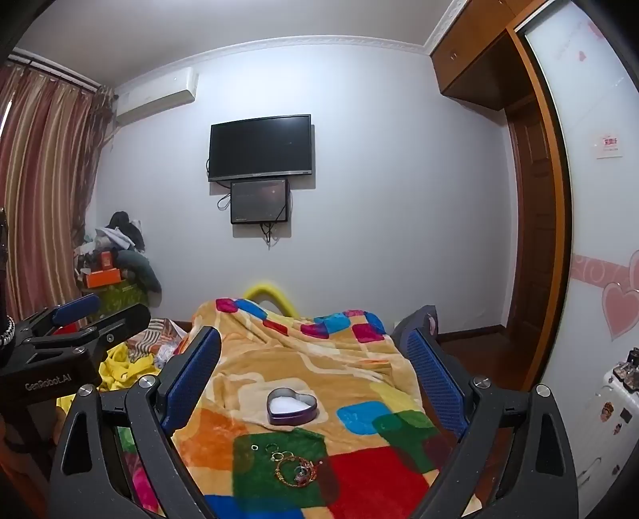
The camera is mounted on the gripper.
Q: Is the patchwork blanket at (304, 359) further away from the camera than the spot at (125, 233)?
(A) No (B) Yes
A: (A) No
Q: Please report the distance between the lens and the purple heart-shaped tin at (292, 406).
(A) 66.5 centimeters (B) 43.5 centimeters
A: (B) 43.5 centimeters
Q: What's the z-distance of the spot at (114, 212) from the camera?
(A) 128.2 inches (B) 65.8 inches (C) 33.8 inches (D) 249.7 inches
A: (B) 65.8 inches
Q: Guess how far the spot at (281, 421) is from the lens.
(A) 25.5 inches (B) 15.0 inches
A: (B) 15.0 inches
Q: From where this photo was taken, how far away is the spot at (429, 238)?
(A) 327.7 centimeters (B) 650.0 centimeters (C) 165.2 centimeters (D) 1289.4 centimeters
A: (C) 165.2 centimeters
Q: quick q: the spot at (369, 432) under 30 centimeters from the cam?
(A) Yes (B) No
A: (B) No
